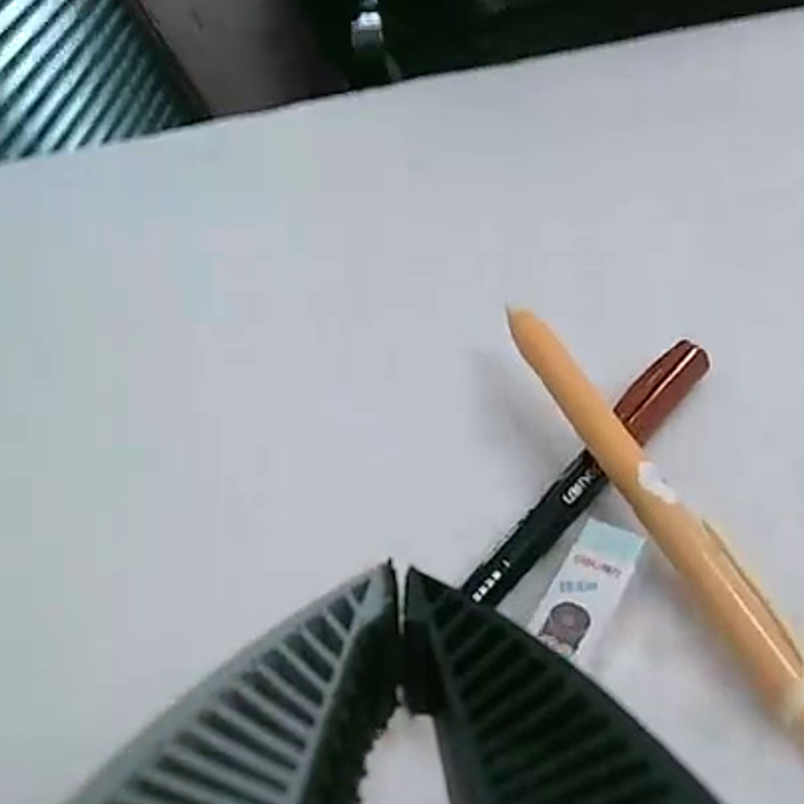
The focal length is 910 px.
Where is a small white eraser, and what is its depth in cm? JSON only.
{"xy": [577, 607], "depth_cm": 18.2}
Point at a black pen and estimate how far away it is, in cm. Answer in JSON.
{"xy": [657, 392], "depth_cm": 21.1}
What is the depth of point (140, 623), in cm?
21.6
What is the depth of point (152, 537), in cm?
23.1
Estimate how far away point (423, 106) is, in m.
0.312
